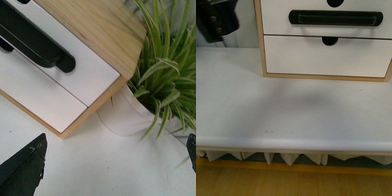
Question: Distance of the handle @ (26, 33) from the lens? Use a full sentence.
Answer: The z-distance from the camera to the handle @ (26, 33) is 21.3 cm.

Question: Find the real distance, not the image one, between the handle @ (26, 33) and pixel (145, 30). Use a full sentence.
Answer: The direct distance between the handle @ (26, 33) and pixel (145, 30) works out to 26.7 cm.

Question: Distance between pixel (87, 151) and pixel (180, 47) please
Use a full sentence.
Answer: The segment joining pixel (87, 151) and pixel (180, 47) has a length of 28.9 cm.

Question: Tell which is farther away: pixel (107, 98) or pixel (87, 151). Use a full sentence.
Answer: Given pixel (107, 98) and pixel (87, 151), the farther one from the lens is pixel (87, 151).

